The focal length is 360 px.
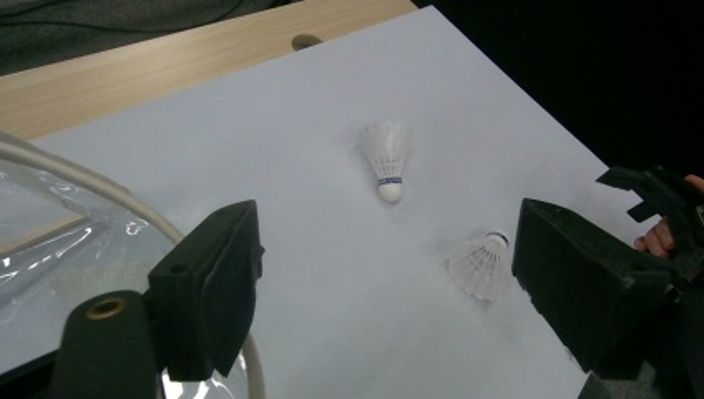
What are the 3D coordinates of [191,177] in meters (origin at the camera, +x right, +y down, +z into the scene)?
(-0.153, -0.022, 0.341)

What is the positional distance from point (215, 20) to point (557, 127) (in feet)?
4.345

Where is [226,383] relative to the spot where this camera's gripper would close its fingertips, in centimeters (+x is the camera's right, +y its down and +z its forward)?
(-10.5, 13.2, 15.9)

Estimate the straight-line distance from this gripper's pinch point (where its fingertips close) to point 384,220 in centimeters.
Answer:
27.1

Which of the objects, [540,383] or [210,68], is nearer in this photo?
[540,383]

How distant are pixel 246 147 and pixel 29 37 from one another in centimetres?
124.9

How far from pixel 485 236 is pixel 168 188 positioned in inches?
13.17

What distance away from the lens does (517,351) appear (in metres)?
0.359

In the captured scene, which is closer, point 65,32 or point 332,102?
point 332,102

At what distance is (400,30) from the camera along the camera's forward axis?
54.4 cm

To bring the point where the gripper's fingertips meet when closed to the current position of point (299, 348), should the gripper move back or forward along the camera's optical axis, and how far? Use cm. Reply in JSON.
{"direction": "forward", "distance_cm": 18.8}

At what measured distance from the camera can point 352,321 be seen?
0.325 meters

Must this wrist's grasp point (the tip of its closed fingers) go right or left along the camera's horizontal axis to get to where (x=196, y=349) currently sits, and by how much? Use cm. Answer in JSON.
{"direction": "left", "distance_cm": 3.8}

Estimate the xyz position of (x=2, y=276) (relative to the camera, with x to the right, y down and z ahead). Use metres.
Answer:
(-0.256, 0.056, 0.262)

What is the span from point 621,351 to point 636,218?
1.429ft

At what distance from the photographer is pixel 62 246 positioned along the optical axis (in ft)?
0.922

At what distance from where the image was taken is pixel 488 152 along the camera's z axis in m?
0.479

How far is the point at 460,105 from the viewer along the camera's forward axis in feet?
1.660

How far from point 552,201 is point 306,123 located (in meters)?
0.332

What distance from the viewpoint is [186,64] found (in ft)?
1.404

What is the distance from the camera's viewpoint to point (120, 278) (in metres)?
0.285

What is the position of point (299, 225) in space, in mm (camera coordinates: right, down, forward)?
(-52, 25, 352)

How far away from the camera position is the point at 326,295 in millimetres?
328

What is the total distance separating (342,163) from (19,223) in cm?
28.4

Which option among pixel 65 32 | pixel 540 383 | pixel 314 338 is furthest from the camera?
pixel 65 32

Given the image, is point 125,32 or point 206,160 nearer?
point 206,160

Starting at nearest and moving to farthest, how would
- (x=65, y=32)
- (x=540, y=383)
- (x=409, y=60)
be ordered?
(x=540, y=383)
(x=409, y=60)
(x=65, y=32)
